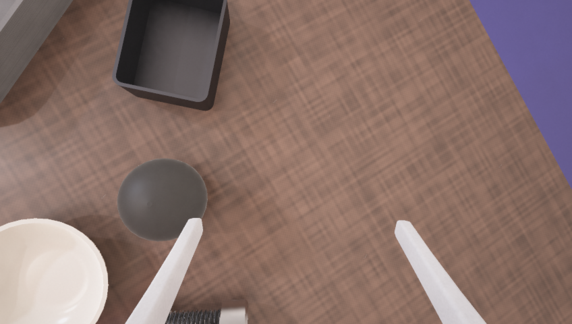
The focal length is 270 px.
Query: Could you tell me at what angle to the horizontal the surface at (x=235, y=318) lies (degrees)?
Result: 39
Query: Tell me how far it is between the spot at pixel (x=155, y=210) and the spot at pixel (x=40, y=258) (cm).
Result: 12
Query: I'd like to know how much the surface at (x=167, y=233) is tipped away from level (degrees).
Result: 49
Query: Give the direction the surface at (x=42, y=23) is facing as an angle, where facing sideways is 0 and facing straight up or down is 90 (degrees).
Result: 0
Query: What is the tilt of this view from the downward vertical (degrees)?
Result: 7
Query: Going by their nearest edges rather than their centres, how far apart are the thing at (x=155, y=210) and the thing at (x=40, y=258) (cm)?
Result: 3
